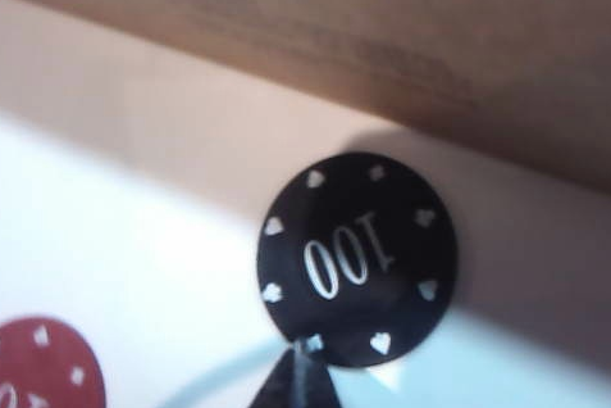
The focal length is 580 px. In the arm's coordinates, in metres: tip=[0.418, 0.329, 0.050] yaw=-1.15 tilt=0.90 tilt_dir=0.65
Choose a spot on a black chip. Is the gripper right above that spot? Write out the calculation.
Black chip: at (356, 259)
Spot straight below the gripper: (321, 349)
Gap right in the picture ~ 0.007 m
Gap up in the picture ~ 0.016 m
Picture right, in the arm's axes = (cos(yaw), sin(yaw)) = (cos(-1.15), sin(-1.15)) = (0.408, -0.913)
Picture up, in the arm's axes = (-sin(yaw), cos(yaw)) = (0.913, 0.408)
Move = gap right * picture right + gap up * picture up = 0.007 * (0.408, -0.913) + 0.016 * (0.913, 0.408) = (0.017, 0.000) m
Target = tip + move = (0.418, 0.329) + (0.017, 0.000) = (0.435, 0.329) m
Distance to move = sqrt(0.017**2 + 0.000**2) = 0.017 m
Lined up (within 0.02 m)? 0.017 < 0.02, so yes
